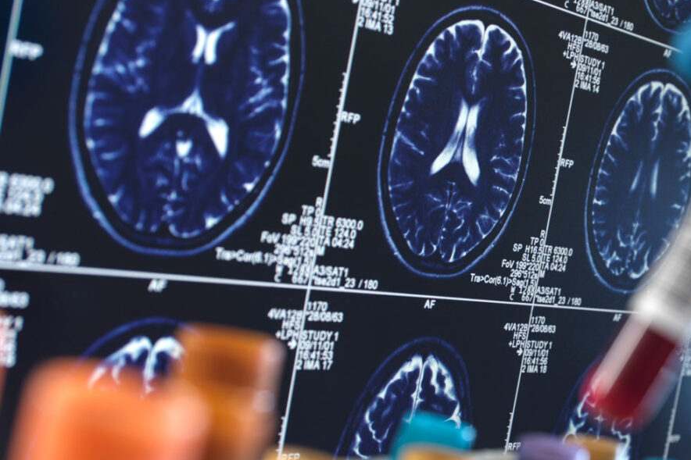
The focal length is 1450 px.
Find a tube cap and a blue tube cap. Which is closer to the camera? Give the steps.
Tube cap: pixel (231, 359), depth ≈ 27.8 cm
Blue tube cap: pixel (431, 433), depth ≈ 34.5 cm
Compare the depths: 27.8 < 34.5
Answer: tube cap
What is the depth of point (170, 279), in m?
0.369
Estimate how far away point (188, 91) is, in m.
0.364
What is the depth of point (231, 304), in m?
0.381
